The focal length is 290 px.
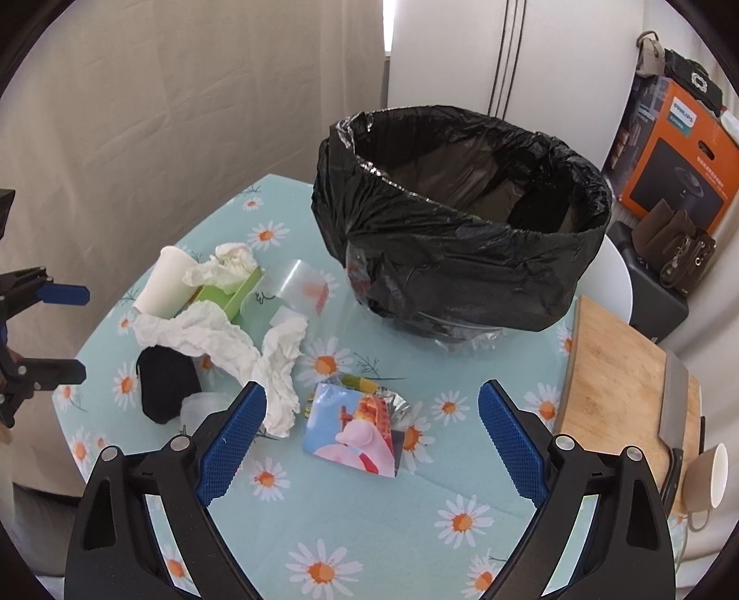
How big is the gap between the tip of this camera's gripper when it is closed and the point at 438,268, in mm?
74

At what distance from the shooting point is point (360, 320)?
0.311 m

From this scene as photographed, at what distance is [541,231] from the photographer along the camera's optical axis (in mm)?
273

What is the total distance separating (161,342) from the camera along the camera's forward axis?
227 mm

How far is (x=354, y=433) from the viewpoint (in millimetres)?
218

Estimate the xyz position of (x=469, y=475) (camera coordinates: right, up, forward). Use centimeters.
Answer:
(9.3, -15.5, 21.6)

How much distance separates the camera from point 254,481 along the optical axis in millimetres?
208

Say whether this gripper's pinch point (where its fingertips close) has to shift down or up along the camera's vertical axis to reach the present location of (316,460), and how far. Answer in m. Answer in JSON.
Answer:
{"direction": "down", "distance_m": 0.101}

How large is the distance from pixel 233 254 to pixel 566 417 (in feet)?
1.379

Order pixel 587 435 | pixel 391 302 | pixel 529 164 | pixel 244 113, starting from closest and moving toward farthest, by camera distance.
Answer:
pixel 391 302
pixel 587 435
pixel 529 164
pixel 244 113

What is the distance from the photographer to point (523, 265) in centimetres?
14.0

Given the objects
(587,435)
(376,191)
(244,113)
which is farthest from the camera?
(244,113)

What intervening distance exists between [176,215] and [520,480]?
0.745m

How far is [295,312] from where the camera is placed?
1.040 ft

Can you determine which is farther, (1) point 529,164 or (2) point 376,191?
(1) point 529,164

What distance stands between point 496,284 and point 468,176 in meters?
0.229

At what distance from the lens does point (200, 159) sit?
524 mm

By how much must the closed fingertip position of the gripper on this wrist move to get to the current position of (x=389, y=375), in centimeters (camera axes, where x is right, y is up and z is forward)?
(1.9, -3.1, 14.6)

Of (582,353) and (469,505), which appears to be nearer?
(469,505)

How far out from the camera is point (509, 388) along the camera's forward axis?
265mm

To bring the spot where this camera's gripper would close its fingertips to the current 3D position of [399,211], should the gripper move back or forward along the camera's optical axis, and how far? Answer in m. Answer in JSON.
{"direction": "forward", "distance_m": 0.020}

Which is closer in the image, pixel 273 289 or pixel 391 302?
pixel 391 302

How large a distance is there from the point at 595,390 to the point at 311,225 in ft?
1.448

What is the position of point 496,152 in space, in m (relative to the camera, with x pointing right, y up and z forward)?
(0.151, 0.183, 0.276)

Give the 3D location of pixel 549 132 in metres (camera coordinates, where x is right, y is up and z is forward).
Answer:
(0.719, 0.691, 0.796)

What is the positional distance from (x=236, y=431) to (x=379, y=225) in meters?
0.133

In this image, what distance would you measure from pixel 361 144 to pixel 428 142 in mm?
108
